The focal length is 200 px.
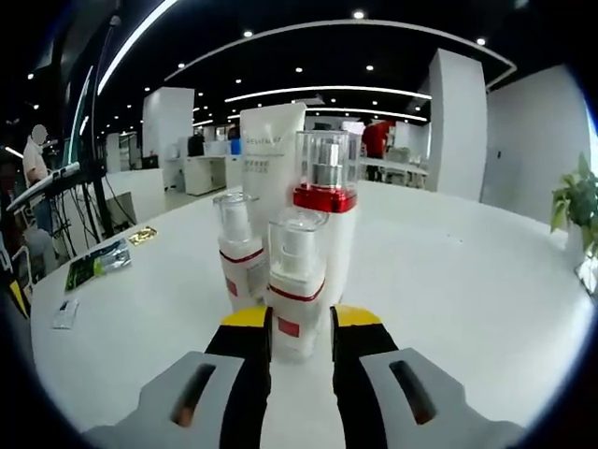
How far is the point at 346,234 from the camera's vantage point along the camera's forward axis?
12.1cm

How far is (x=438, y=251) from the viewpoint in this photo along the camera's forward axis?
292mm

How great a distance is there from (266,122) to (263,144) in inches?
0.67

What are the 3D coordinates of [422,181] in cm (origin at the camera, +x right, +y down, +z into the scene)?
(143.9, -46.5, 197.9)

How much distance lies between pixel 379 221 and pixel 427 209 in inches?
9.41

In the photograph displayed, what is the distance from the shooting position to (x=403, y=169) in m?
2.04

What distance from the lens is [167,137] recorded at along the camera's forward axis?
3.31 metres

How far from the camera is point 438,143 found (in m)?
1.93

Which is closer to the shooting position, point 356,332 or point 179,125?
point 356,332

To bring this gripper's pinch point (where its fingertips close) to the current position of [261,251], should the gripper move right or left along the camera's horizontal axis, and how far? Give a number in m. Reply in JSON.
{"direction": "left", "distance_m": 0.039}

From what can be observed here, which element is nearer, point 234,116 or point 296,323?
point 296,323

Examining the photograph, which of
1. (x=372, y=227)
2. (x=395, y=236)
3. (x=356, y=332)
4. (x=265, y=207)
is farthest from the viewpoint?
(x=372, y=227)

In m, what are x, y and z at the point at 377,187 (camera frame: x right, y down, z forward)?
(0.319, -0.136, 0.765)

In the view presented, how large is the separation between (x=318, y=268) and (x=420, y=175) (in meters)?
2.35

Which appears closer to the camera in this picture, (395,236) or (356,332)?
(356,332)

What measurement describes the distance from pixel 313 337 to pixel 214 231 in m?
0.30

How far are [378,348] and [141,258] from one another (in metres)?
0.35

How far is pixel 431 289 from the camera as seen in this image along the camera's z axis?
0.669 feet

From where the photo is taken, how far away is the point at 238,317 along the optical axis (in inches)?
3.46

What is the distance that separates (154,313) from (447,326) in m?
0.32

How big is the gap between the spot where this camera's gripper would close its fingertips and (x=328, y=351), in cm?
5.9

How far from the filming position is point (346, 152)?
0.11 meters

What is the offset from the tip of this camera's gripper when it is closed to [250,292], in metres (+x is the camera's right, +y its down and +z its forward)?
(-0.048, -0.002, 0.009)

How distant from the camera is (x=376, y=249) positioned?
0.30m

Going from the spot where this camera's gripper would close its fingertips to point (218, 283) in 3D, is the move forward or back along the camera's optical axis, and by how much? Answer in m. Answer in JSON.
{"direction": "forward", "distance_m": 0.090}

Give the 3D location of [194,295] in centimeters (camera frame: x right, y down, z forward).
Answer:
(-12.3, 8.6, 19.4)

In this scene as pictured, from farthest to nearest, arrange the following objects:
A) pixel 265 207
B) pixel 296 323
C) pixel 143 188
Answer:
pixel 143 188, pixel 265 207, pixel 296 323
